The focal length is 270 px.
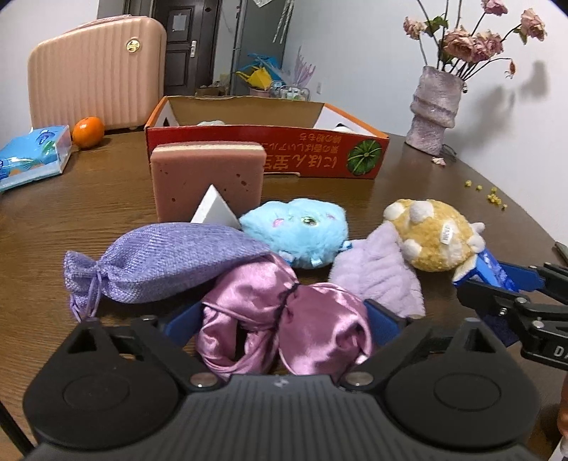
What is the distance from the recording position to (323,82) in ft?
5.385

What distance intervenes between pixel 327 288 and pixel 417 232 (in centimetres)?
8.4

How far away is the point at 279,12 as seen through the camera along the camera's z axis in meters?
2.095

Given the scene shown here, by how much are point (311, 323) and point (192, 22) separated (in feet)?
15.919

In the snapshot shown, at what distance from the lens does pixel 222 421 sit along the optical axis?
44mm

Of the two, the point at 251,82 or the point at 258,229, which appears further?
the point at 251,82

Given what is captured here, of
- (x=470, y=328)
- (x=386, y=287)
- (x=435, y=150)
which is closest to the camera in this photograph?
(x=470, y=328)

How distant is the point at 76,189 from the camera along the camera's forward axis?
0.256 metres

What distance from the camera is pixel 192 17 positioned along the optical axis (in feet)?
9.905

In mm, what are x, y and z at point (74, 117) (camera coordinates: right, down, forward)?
(-407, -234, 359)

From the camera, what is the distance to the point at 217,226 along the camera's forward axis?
0.164 m

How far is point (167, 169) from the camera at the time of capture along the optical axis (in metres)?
0.199

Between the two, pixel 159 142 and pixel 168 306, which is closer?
pixel 168 306

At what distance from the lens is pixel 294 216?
200 millimetres

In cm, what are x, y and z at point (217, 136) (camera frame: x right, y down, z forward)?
(-7.1, -11.0, 27.0)

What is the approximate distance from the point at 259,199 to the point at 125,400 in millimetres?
213

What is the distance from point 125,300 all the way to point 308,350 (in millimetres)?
102
